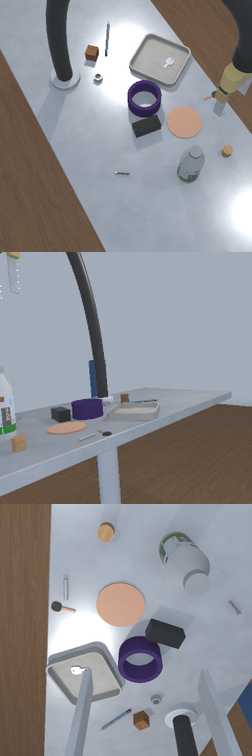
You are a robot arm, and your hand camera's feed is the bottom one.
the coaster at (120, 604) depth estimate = 18.7 inches
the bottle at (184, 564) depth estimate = 11.5 inches
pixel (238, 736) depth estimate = 88.5 inches
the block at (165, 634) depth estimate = 18.8 inches
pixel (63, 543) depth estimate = 16.4 inches
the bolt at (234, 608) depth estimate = 18.6 inches
